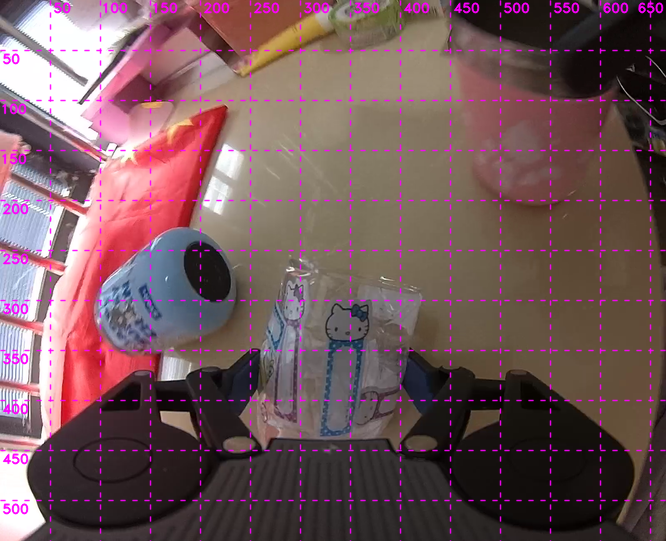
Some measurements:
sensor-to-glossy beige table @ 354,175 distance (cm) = 19.4
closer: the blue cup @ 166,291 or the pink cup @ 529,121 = pink cup
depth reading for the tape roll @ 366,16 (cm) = 22.0
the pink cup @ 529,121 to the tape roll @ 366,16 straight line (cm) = 23.8
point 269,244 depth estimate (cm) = 20.8
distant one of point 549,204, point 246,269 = point 246,269
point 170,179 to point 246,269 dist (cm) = 18.5
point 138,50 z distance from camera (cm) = 32.5
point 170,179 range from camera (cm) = 30.0
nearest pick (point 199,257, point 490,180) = point 490,180
